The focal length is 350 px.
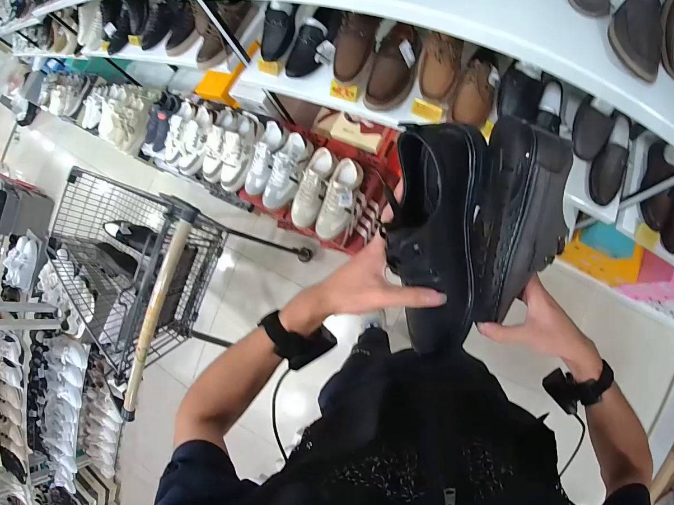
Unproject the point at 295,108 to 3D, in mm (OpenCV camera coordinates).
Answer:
(-186, -615, 1381)

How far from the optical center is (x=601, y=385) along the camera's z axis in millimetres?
303

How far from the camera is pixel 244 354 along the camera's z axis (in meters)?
0.38

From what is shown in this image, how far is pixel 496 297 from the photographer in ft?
1.15

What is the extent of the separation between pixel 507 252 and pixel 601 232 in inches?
34.06

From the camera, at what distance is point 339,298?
1.235 feet

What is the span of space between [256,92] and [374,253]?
1026 mm

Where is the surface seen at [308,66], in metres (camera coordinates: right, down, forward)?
(-0.085, -0.502, 0.839)

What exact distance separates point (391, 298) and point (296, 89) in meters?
0.79

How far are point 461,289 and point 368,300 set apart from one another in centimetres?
10.8

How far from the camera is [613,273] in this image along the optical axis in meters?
1.07

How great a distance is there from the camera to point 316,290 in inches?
15.35

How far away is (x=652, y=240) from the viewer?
62.4 cm

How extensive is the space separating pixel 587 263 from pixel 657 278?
341 millimetres

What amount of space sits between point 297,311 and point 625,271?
1.33 meters

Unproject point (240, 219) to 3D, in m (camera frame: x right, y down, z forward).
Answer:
(-0.454, -0.154, 1.583)

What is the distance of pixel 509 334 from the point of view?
0.35m

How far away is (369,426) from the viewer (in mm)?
314
